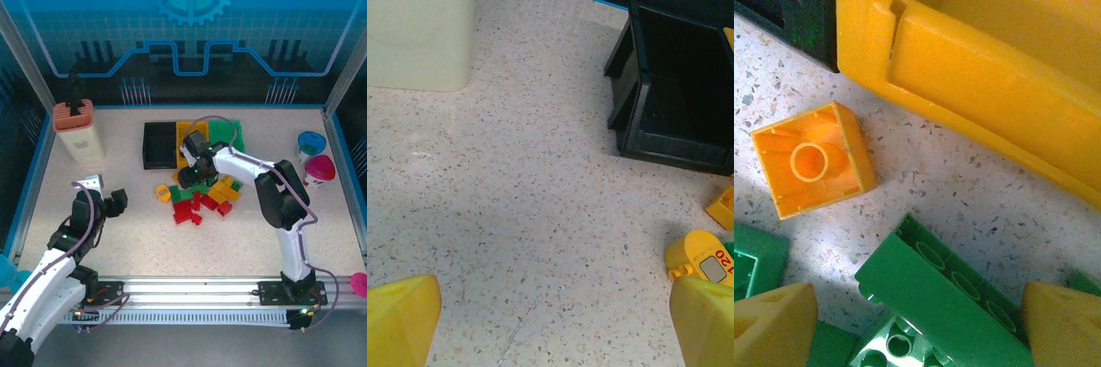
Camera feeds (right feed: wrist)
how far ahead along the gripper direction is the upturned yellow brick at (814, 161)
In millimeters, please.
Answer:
About 32 mm
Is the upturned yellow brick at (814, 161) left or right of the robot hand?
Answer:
Left
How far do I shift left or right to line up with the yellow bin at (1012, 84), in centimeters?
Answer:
2.1 cm right
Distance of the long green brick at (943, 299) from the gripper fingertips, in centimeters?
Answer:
About 1.1 cm
